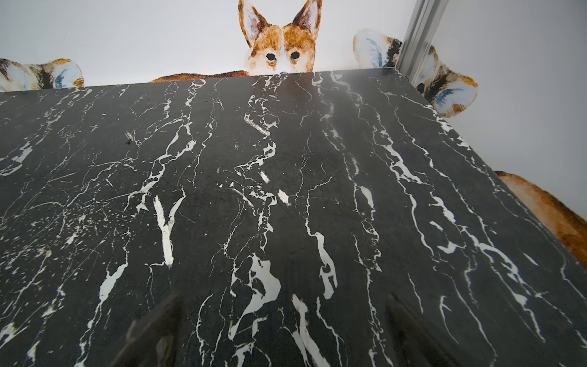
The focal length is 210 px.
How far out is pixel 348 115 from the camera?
0.980 ft

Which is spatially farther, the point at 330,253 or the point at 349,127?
the point at 349,127

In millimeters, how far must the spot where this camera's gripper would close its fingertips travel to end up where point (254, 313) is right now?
69

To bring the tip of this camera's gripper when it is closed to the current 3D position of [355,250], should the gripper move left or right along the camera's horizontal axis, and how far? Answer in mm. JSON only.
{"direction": "right", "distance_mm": 60}

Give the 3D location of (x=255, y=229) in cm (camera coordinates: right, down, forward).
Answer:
(-2.7, 3.8, 19.1)

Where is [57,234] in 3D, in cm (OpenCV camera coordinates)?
(-21.5, 4.3, 19.4)

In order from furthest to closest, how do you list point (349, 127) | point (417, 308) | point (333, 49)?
point (333, 49)
point (349, 127)
point (417, 308)

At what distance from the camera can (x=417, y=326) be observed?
2.82 inches

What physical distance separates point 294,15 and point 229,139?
0.256 metres

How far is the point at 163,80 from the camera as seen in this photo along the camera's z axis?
420 mm

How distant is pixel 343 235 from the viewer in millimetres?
185

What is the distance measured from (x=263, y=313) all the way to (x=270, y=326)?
8.8cm

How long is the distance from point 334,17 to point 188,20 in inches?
10.10

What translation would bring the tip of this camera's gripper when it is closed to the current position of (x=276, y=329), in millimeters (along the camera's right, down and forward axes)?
(-6, 43, 48)

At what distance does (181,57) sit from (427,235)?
1.553ft

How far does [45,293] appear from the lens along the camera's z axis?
16.2 cm

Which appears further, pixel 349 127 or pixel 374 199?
pixel 349 127

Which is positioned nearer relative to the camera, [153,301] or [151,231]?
[153,301]

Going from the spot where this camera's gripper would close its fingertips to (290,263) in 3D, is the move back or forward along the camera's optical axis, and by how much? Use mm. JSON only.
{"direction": "forward", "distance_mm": 76}

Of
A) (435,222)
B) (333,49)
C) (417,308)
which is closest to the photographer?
(417,308)

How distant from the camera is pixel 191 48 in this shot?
387 millimetres

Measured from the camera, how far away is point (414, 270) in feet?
0.541

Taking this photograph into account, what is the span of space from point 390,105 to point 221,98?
26.6cm

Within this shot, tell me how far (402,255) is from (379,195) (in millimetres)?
59

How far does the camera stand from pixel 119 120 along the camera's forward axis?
0.308 meters

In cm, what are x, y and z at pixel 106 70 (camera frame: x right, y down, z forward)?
(-34.8, -21.0, 40.3)

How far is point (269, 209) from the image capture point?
8.01 inches
